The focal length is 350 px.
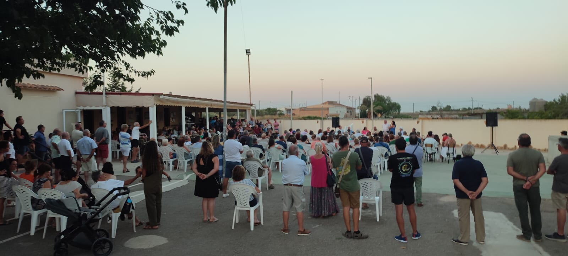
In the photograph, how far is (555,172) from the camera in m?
5.05

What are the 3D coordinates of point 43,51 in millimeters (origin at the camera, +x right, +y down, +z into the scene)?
(-4377, -1397, 6434)

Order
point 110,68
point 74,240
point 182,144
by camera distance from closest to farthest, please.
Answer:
point 74,240 < point 110,68 < point 182,144

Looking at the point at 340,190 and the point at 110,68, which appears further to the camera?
the point at 110,68

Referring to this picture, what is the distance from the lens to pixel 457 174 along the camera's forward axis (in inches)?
194

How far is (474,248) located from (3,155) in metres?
7.88

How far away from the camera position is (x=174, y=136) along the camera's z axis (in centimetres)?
1577

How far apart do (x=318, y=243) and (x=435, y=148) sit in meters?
9.84

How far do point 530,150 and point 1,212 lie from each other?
837cm

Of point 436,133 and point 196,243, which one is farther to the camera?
point 436,133

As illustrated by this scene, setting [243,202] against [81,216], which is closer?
[81,216]

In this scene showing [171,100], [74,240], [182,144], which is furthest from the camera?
[171,100]

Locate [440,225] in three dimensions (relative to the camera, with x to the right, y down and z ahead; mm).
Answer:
(2540, 1585, 5738)

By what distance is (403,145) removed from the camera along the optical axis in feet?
16.8

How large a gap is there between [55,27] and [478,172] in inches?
296

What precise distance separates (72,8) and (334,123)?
60.5 ft

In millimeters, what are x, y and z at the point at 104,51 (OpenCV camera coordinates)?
(-3841, -1642, 7562)

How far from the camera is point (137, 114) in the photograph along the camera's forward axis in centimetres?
1872

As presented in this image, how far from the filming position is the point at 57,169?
9.14 metres

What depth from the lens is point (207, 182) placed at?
6020mm

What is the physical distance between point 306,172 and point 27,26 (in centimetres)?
523

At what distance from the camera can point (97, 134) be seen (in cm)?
1051

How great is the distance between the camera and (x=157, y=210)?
589 centimetres
